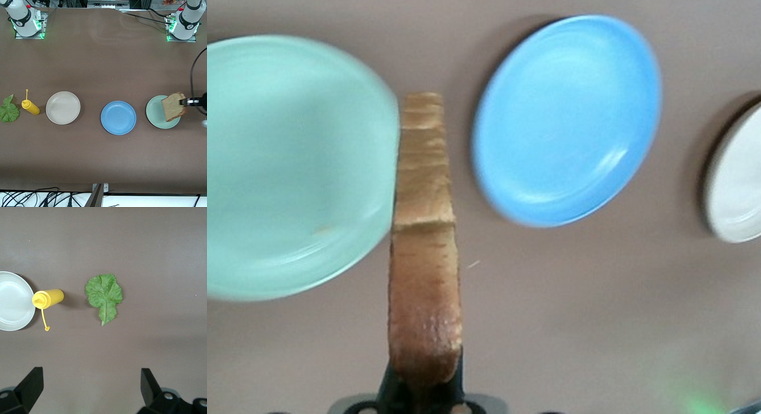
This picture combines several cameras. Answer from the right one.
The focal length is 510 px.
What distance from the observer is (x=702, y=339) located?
2.576ft

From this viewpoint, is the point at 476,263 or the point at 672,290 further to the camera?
the point at 672,290

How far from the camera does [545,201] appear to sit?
501mm

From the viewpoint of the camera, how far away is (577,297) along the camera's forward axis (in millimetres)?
612

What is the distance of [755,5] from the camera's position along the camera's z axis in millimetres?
531

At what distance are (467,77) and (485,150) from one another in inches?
2.49

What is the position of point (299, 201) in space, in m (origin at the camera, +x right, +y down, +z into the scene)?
(-0.145, -0.004, 0.395)

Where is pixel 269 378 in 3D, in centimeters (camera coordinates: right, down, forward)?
(-19.8, 15.8, 46.8)

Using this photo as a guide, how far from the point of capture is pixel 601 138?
500 mm

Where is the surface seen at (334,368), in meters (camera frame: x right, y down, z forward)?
(-0.146, 0.157, 0.497)

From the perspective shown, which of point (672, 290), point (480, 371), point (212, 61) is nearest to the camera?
point (212, 61)

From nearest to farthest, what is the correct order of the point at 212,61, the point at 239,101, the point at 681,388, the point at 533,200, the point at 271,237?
the point at 212,61, the point at 239,101, the point at 271,237, the point at 533,200, the point at 681,388

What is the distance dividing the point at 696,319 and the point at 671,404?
0.168 metres

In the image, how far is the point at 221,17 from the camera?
1.058ft

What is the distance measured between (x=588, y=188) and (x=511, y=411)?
0.312 metres

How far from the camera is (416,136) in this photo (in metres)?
0.168

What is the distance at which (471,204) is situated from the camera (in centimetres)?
48.5

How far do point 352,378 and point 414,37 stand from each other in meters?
0.337

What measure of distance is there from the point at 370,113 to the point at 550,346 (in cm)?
38.0

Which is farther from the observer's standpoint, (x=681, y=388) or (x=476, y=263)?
(x=681, y=388)

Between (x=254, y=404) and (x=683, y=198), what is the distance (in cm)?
51.2

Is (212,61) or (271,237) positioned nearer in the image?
(212,61)

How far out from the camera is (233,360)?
17.42 inches
